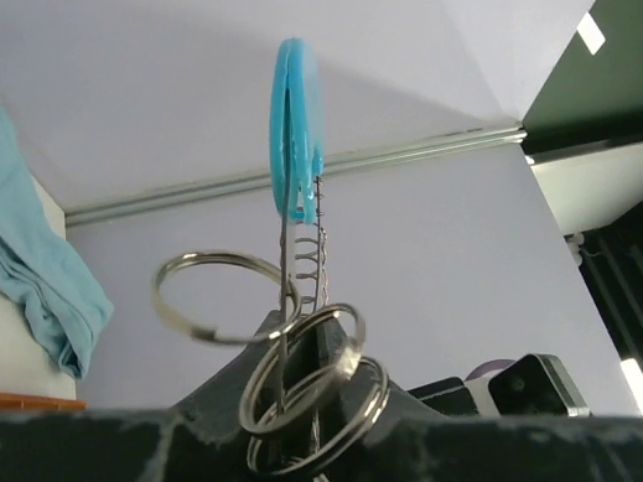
Compute the depth of the spot at column 591, row 136 in camera coordinates.
=> It's about 1.50 metres away.
Ranking the spot at column 601, row 300 and the spot at column 437, row 212 by distance from the camera, which comes out farther?
=> The spot at column 601, row 300, by depth.
Checking: how far is the spot at column 425, row 144 from my camera right now?
=> I'd estimate 1.02 metres.
Estimate the camera's range to the spot at column 51, row 86.
=> It's about 0.65 metres away.
Let me check the distance from the spot at column 591, row 136 to the spot at column 128, row 198.
=> Roughly 1.35 metres.
If I'm looking through this camera, how far away is the spot at column 67, row 326?
=> Around 0.63 metres.
i need the depth for the spot at column 128, row 198
=> Somewhere near 0.91 metres.
